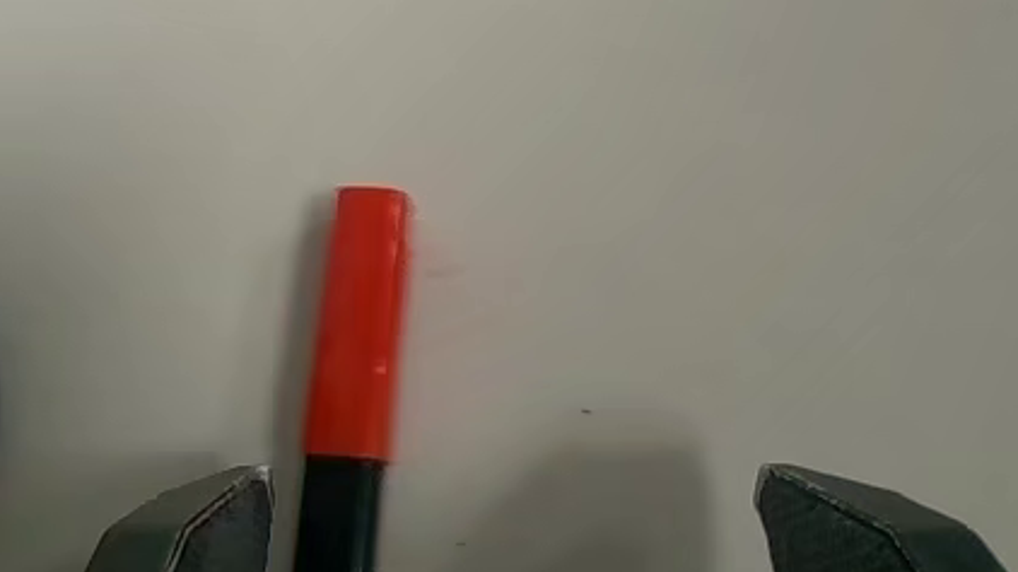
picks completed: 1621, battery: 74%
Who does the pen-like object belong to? I can't tell from the photo who owns it.
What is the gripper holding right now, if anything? Nothing, its jaws are open.
I'd like to know the width of the red cap at pixel column 363, row 317. A rough figure will do. 1 cm.
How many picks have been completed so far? 1621 picks
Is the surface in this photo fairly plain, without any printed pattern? Yes, it's a plain greyish surface with only a few faint marks and specks.
What's the end-to-end length of the red cap at pixel column 363, row 317? A rough figure will do. 3 cm.
